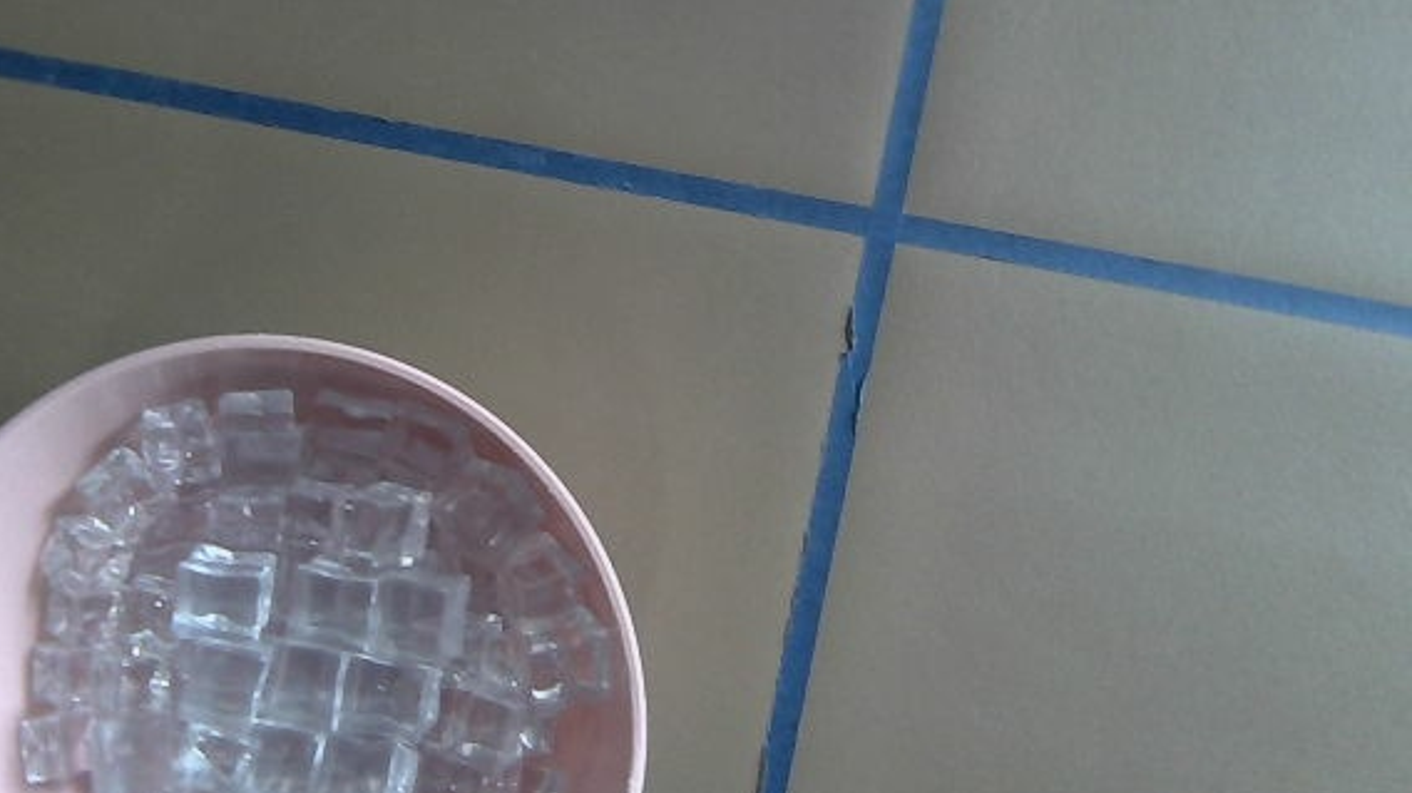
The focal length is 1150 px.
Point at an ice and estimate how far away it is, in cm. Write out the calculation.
Position in the image: (222, 587)
Endpoints: (175, 588), (271, 597)
Span in pixels = sqrt((271 - 175)^2 + (597 - 588)^2) = 96 px
Actual span: about 2.7 cm
Distance = focal length * actual span / span in pixels = 1150 * 2.7 / 96 = 32.3 cm
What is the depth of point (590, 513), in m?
0.391
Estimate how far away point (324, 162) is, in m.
0.395
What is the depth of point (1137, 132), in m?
0.387
